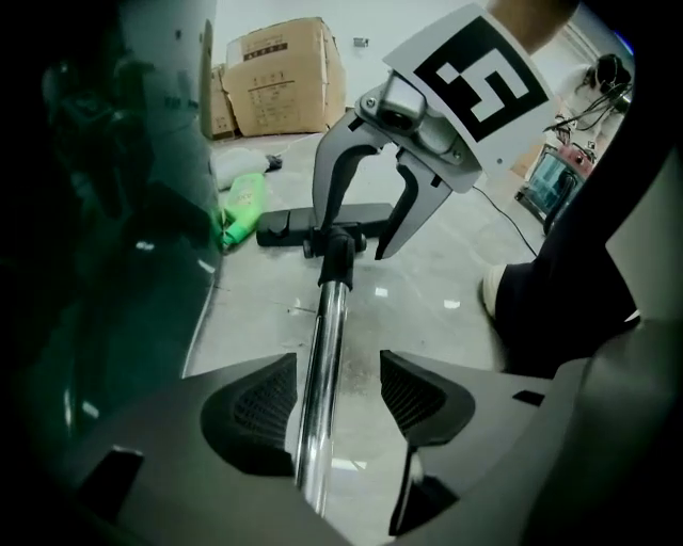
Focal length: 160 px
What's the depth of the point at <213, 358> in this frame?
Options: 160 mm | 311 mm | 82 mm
160 mm
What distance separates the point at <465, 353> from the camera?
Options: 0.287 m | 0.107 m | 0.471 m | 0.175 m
0.175 m
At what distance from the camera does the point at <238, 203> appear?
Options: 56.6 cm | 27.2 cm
27.2 cm
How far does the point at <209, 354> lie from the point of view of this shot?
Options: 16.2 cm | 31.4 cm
16.2 cm
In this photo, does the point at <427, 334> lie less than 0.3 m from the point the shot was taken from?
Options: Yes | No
Yes
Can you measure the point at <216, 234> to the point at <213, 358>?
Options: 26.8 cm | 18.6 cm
18.6 cm
